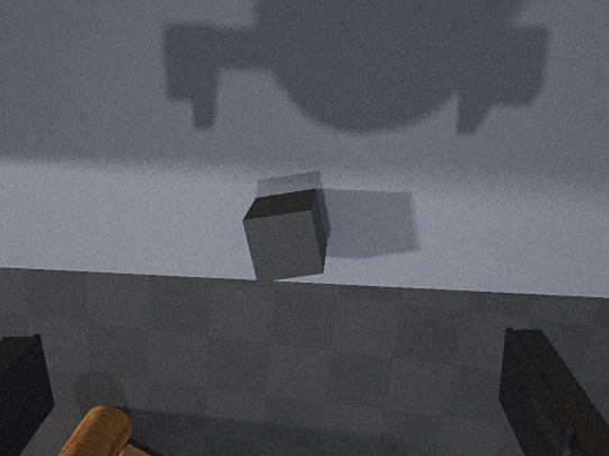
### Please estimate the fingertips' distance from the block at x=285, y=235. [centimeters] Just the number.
8.1

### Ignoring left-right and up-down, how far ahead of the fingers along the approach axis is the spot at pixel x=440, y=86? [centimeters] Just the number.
10.3

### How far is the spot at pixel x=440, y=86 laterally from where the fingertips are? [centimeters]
right: 5.2

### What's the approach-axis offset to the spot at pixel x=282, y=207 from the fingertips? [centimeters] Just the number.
8.8

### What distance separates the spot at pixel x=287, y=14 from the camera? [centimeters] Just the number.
17.7

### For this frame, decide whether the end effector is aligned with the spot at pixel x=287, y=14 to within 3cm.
no

